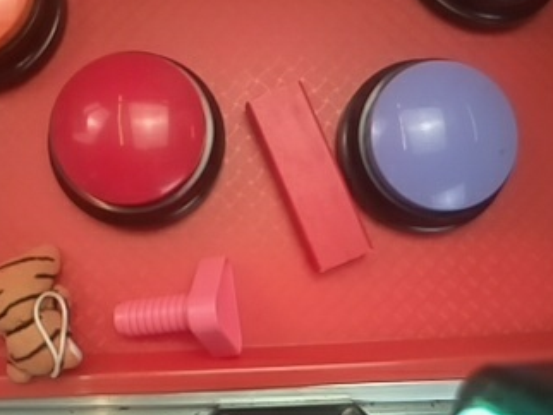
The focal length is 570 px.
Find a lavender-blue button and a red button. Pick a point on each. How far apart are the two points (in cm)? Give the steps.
Lavender-blue button: pixel (438, 138), depth ≈ 25.9 cm
Red button: pixel (129, 131), depth ≈ 25.5 cm
Gap across the image ≈ 14.1 cm
Depth gap = 25.9 − 25.5 = 0.4 cm
Distance = √(gap across the image² + depth gap²) = √(14.1² + 0.4²) = 14.1 cm
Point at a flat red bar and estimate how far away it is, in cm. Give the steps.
Location: (308, 179)
Edges: (271, 91), (346, 263)
Size in the image = √((346 − 271)² + (263 − 91)²) = 188 px
Physical size ≈ 9.1 cm
Depth = focal length × physical size ÷ size in the image = 570 × 9.1 ÷ 188 = 27.6 cm
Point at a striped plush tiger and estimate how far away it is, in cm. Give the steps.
Location: (26, 312)
Edges: (8, 262), (38, 377)
Size in the image = √((38 − 8)² + (377 − 262)²) = 119 px
Physical size ≈ 5.4 cm
Depth = focal length × physical size ÷ size in the image = 570 × 5.4 ÷ 119 = 25.9 cm
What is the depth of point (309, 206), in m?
0.274
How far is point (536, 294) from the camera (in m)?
0.292
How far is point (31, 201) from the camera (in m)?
0.286
